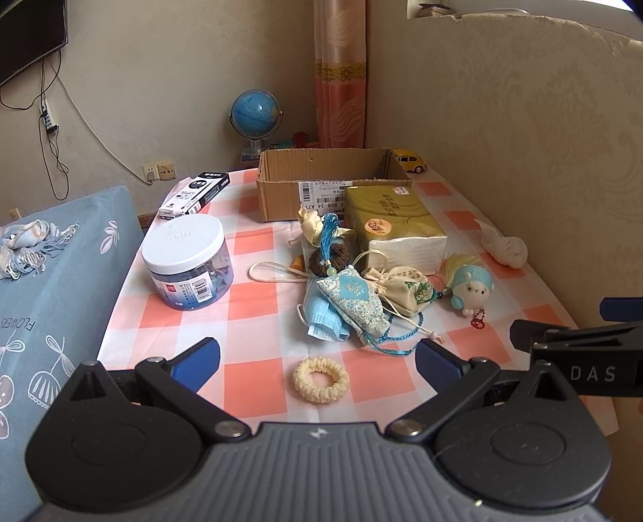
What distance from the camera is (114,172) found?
4.010ft

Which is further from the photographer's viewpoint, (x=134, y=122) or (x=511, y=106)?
(x=134, y=122)

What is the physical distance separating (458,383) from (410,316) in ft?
0.741

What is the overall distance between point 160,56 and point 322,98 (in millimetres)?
786

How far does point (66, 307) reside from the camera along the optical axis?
0.512 metres

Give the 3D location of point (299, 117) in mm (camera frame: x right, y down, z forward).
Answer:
(-90, -722, 1284)

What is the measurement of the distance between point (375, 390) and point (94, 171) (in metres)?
1.655

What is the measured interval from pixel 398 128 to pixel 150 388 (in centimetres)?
84.6

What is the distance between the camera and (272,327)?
0.301m

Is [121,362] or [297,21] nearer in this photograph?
[121,362]

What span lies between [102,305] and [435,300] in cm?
81.8

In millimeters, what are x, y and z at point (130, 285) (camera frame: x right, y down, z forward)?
(-258, 21, 353)

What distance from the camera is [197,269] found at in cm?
29.1

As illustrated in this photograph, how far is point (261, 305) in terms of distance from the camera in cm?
32.4

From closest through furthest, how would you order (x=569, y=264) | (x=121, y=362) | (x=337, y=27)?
(x=121, y=362) < (x=569, y=264) < (x=337, y=27)

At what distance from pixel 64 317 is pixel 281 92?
122.3 cm

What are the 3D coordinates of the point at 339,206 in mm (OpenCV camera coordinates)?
(31, -94, 436)

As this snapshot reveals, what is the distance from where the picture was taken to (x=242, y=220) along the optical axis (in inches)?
18.16

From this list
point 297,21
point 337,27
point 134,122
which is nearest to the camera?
point 337,27

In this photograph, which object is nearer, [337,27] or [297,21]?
[337,27]

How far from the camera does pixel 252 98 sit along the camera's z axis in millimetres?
1037

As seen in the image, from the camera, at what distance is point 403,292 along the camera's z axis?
290mm

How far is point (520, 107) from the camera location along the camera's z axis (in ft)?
1.062
